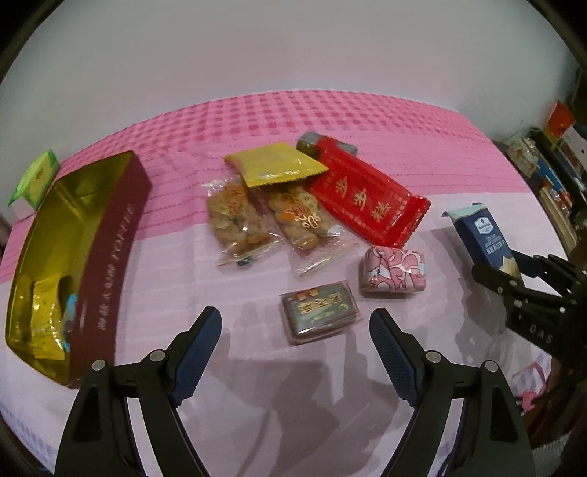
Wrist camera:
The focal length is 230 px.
The distance from the camera to the spot at pixel (391, 110) is 33.6 centimeters.
Seen from the camera, the spot at pixel (378, 242) lies at a depth of 18.0 centimeters.
The distance of the spot at pixel (357, 407) from the spot at pixel (248, 220) is about 16.1 centimeters.
